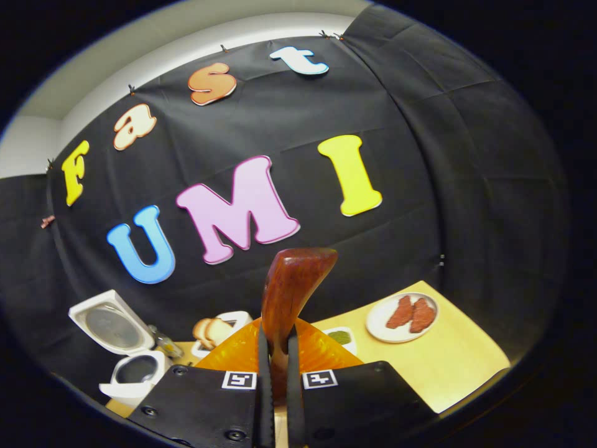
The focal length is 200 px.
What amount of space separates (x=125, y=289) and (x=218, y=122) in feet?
2.90

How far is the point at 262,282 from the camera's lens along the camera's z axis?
678 mm

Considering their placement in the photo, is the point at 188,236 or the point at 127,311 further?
the point at 188,236

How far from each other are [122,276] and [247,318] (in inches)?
24.25

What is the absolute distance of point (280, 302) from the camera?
3.69 inches

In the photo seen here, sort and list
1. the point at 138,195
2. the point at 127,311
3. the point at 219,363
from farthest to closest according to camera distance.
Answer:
the point at 138,195, the point at 127,311, the point at 219,363

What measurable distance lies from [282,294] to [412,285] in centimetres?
65.8

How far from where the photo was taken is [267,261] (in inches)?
26.36

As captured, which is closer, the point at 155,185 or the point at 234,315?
the point at 234,315

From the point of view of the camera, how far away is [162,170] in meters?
0.59

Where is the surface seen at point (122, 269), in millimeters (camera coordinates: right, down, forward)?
(-744, 221, 578)

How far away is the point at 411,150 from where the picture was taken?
2.191 ft

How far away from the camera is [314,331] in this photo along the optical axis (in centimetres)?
11.0

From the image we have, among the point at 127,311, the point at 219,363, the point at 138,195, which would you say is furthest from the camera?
the point at 138,195

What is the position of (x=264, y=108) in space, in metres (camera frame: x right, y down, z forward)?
(-0.109, -0.477, 0.603)

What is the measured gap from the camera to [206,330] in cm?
38.6

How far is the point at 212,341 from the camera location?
374mm

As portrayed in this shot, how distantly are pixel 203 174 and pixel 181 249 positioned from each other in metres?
0.32

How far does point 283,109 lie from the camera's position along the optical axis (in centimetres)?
61.0

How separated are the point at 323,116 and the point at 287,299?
2.386 ft

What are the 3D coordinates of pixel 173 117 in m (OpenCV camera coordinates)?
(-0.472, -0.484, 0.562)

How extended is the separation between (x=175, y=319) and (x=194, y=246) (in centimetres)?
42.8

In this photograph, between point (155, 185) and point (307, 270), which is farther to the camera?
point (155, 185)
